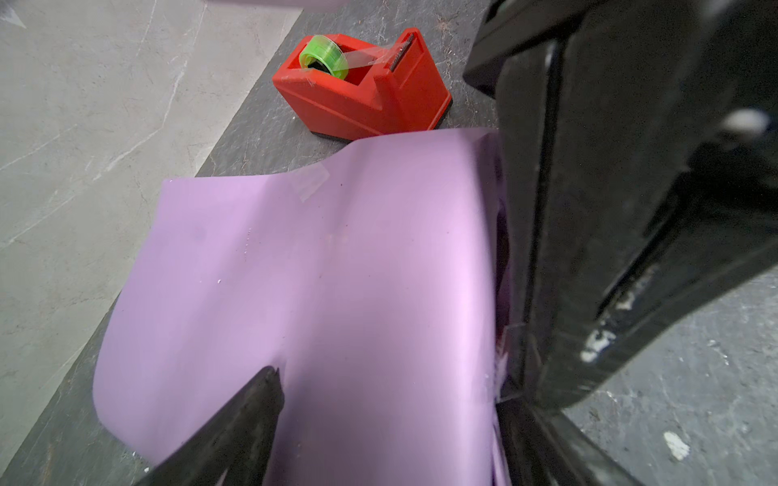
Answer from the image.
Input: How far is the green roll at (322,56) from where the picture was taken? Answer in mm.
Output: Its depth is about 221 millimeters.
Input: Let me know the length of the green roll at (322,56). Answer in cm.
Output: My estimate is 3.8 centimeters.
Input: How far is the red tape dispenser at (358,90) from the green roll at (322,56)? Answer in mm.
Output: Close to 44 millimeters.
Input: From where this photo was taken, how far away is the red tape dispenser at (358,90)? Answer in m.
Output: Roughly 0.211 meters.
